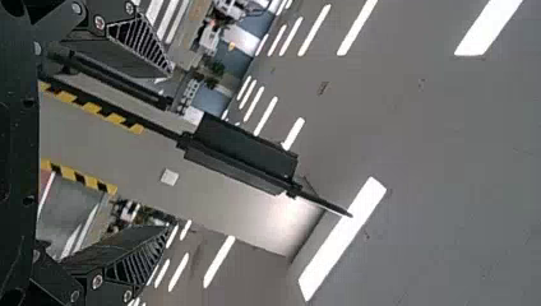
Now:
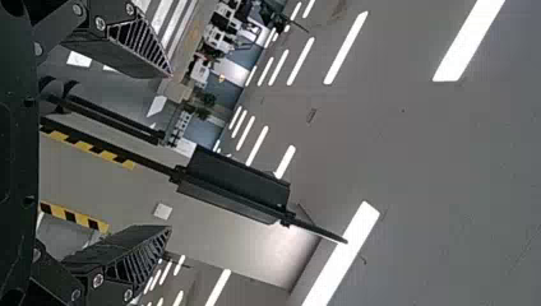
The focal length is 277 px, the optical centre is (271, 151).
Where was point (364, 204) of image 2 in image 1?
[371, 180]
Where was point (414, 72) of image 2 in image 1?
[434, 44]
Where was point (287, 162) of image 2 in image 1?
[296, 134]
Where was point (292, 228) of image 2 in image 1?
[298, 200]
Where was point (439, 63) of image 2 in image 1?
[462, 37]
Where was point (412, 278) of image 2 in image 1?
[414, 254]
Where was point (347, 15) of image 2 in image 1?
out of view
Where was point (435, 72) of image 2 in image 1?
[457, 46]
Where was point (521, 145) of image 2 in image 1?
out of view
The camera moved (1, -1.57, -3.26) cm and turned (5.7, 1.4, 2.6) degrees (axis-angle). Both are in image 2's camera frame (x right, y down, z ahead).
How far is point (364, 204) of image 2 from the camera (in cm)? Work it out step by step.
Match in image 1: (371, 180)
Lens distortion: small
Corrected for the turn = (371, 180) rotated by (-5.7, -1.4, -2.6) degrees = (367, 203)
Disparity in x = 367 - 364 = 3 px, too small to triangulate
Depth ≈ 243.9 cm
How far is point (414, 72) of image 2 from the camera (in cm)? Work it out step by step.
Match in image 1: (434, 44)
Lens distortion: small
Corrected for the turn = (434, 44) rotated by (-5.7, -1.4, -2.6) degrees = (416, 69)
Disparity in y = 69 - 72 = -3 px, too small to triangulate
Depth ≈ 258.5 cm
